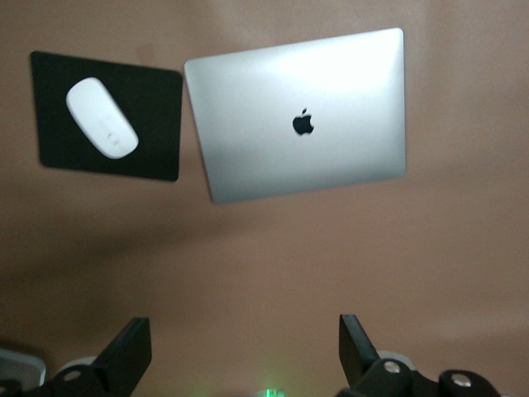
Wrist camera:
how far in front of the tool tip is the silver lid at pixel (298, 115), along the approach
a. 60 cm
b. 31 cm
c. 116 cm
b
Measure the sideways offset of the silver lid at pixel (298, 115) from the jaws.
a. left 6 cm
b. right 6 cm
b
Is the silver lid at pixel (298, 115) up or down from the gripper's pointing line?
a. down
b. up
b
